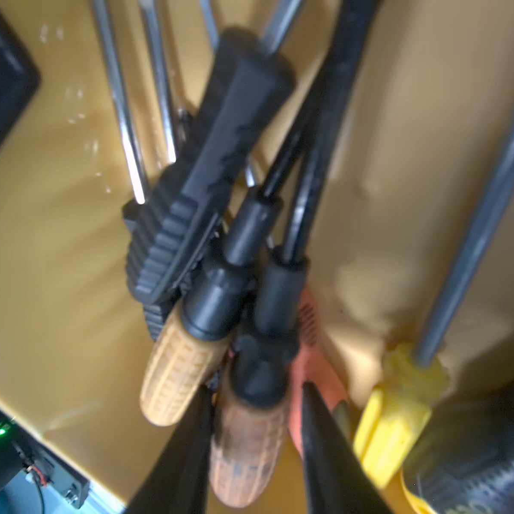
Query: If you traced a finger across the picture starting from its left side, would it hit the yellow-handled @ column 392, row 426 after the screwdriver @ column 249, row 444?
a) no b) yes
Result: b)
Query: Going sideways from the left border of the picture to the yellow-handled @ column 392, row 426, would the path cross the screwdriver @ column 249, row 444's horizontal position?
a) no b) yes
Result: b)
